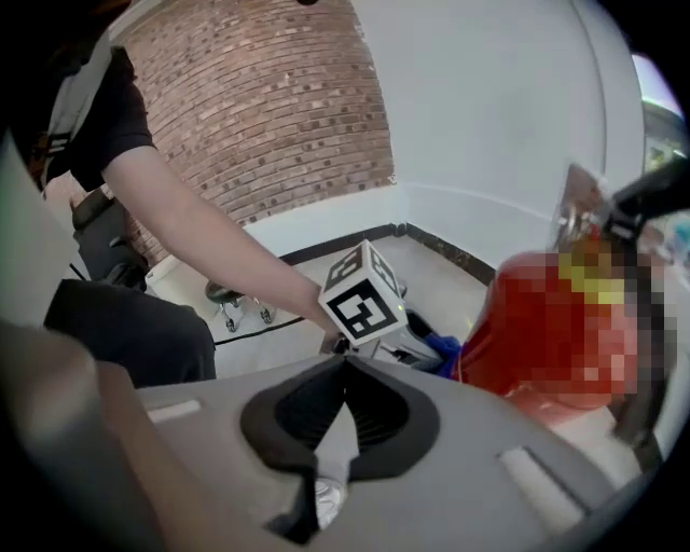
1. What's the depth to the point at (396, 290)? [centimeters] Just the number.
16.3
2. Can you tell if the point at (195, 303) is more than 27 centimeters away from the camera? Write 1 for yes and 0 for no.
1
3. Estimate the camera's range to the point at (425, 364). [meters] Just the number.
0.185
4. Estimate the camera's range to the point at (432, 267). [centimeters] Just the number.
74.3
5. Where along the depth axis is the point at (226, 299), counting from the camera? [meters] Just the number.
0.560
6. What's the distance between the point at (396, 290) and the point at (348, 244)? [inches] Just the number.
37.6
